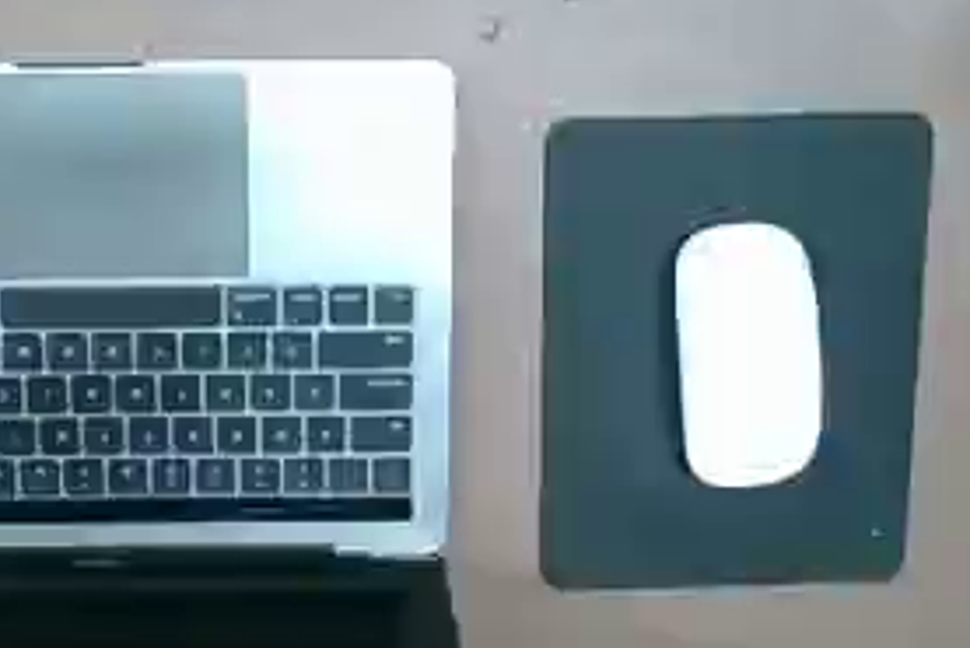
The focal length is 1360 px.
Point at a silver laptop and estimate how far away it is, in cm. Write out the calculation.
Pixel: (61, 302)
Edges: (80, 66), (83, 546)
Span in the image = sqrt((83 - 80)^2 + (546 - 66)^2) = 480 px
Actual span: about 20.5 cm
Distance = focal length * actual span / span in the image = 1360 * 20.5 / 480 = 58.1 cm
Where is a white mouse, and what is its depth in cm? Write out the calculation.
Pixel: (744, 299)
Edges: (741, 222), (757, 484)
Span in the image = sqrt((757 - 741)^2 + (484 - 222)^2) = 262 px
Actual span: about 11.2 cm
Distance = focal length * actual span / span in the image = 1360 * 11.2 / 262 = 58.1 cm
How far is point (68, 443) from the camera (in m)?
0.582
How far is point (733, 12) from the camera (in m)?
0.552
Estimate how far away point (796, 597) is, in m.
0.606
